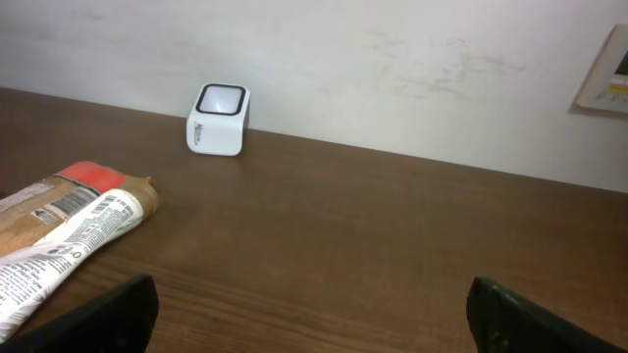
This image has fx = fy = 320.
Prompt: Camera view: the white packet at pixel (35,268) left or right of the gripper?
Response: left

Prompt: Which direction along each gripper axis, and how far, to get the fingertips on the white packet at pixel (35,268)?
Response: left by 22.2cm, then down by 10.2cm, then forward by 12.6cm

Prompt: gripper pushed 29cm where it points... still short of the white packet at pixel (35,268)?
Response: nope

